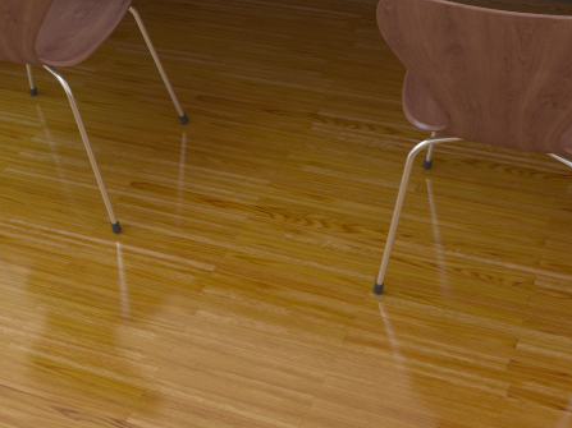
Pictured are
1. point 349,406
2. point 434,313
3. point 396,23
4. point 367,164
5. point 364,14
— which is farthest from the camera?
point 364,14

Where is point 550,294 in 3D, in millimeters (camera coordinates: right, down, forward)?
(487, 146, 2180)

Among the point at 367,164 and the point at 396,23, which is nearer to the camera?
the point at 396,23

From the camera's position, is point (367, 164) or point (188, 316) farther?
point (367, 164)

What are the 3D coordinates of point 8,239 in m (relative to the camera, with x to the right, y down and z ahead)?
(-0.59, 0.06, 2.38)

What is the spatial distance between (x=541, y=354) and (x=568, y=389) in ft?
0.27

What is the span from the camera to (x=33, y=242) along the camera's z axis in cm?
237

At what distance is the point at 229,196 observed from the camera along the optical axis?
2423mm

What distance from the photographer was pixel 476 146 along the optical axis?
247cm

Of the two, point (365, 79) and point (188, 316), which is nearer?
point (188, 316)

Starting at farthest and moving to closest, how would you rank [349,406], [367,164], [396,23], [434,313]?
[367,164] > [434,313] > [349,406] > [396,23]

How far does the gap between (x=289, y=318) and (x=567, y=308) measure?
1.66 feet

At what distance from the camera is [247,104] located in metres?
2.63

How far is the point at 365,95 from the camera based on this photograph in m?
2.62

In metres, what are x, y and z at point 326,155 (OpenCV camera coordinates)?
(0.09, -0.13, 2.49)

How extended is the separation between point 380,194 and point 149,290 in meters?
0.52

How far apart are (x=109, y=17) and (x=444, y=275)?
84 centimetres

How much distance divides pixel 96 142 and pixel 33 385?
0.67 m

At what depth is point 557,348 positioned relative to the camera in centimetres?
209

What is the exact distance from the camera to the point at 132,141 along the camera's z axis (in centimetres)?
257

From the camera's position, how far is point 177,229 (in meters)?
2.36

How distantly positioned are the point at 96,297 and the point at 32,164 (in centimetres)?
45

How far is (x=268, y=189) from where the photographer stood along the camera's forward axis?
243 cm
